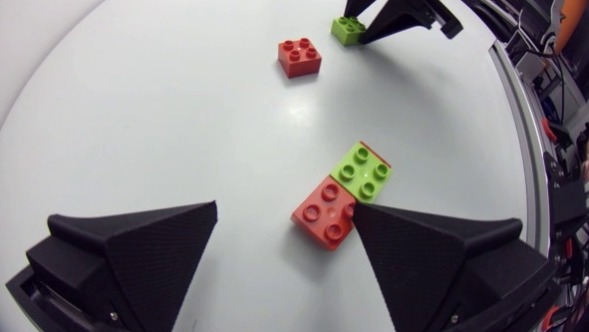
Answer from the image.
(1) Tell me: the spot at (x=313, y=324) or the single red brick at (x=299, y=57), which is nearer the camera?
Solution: Between the spot at (x=313, y=324) and the single red brick at (x=299, y=57), the one more in the foreground is the spot at (x=313, y=324).
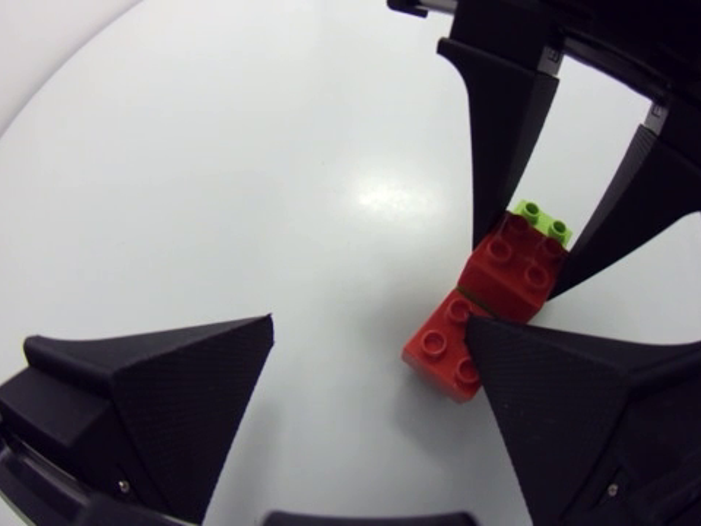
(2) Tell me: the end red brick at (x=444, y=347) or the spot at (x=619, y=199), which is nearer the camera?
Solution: Between the end red brick at (x=444, y=347) and the spot at (x=619, y=199), the one more in the foreground is the spot at (x=619, y=199).
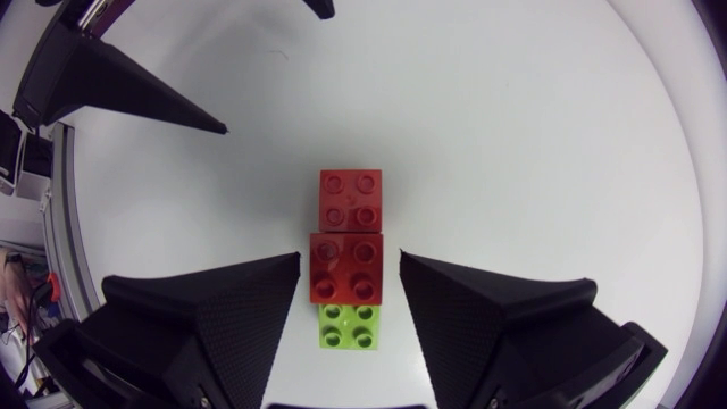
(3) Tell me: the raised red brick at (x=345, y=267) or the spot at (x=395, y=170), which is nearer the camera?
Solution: Between the raised red brick at (x=345, y=267) and the spot at (x=395, y=170), the one more in the foreground is the raised red brick at (x=345, y=267).
